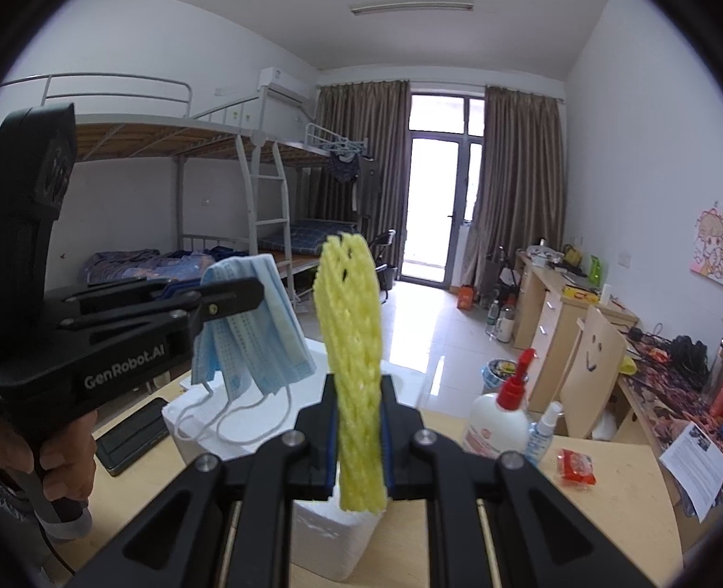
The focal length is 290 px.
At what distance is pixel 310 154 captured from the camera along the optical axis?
2.442m

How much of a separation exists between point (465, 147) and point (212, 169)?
287.6 centimetres

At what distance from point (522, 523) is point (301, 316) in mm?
2497

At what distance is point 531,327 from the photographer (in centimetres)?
208.3

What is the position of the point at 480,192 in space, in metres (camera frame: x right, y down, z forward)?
(1.386, -1.207, 3.022)

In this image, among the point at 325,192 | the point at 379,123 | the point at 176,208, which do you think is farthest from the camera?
the point at 325,192

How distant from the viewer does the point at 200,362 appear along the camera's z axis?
0.474 feet

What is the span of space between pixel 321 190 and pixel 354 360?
3959mm

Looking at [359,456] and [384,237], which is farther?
[384,237]

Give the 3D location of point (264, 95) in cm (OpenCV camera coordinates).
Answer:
(-63.6, -134.2, 151.0)

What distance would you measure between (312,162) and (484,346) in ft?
8.576

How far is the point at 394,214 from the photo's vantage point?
11.453ft

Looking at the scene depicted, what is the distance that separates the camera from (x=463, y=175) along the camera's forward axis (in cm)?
318.1

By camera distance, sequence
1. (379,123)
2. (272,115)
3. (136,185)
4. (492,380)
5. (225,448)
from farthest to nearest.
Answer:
1. (379,123)
2. (272,115)
3. (136,185)
4. (492,380)
5. (225,448)

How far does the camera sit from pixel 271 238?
10.116 ft

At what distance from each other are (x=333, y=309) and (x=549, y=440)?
33.5 centimetres

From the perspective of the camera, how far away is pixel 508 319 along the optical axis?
2.280 m

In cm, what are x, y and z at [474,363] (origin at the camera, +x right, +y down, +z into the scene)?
(83.6, 50.6, 196.4)

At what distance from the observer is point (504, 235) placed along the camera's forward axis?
2978 mm

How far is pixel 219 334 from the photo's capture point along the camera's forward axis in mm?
144

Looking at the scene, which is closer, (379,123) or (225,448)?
(225,448)

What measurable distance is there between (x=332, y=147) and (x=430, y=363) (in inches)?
90.47

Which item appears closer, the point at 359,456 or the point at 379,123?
the point at 359,456
